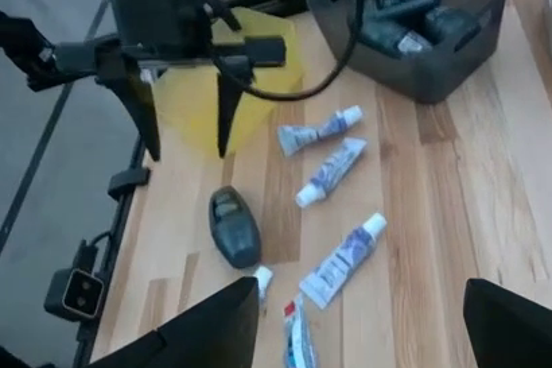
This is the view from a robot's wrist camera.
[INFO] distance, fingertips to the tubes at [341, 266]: 299 mm
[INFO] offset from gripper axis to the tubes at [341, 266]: 8 mm right / 126 mm down
